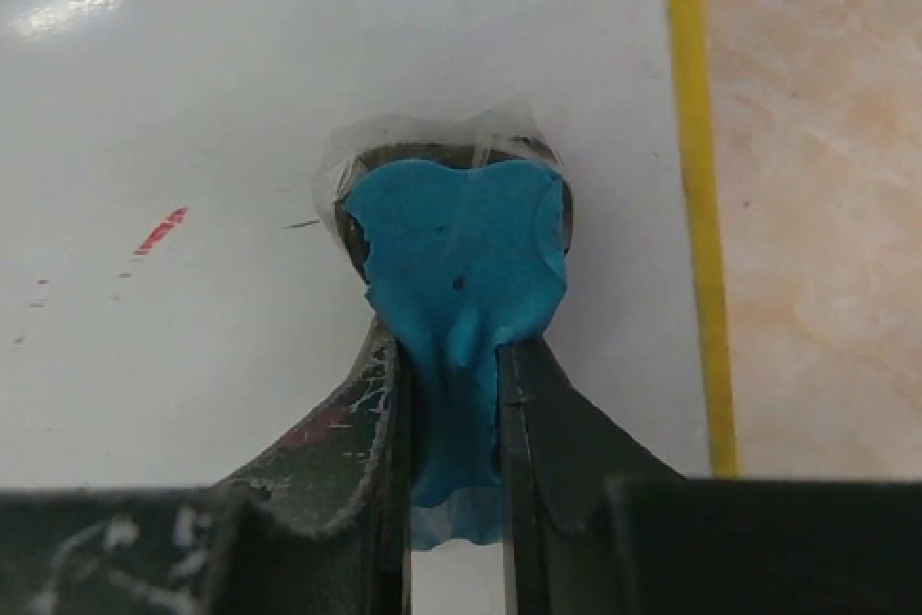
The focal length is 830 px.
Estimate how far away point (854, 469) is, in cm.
28.1
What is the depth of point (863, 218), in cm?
32.4
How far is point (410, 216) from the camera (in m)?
0.117
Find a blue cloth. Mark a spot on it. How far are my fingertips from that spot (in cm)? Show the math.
Where the fingertips would meet: pixel (473, 332), depth: about 14.9 cm
Blue cloth: pixel (458, 223), depth: about 11.8 cm
Forward = object depth - fingertip depth = 11.8 - 14.9 = -3.1 cm
Right of the fingertips: about -0.1 cm
Down from the fingertips: about -2.0 cm
Straight-line distance = sqrt(forward^2 + right^2 + down^2) = sqrt((-3.1)^2 + (-0.1)^2 + (-2.0)^2) = 3.7 cm
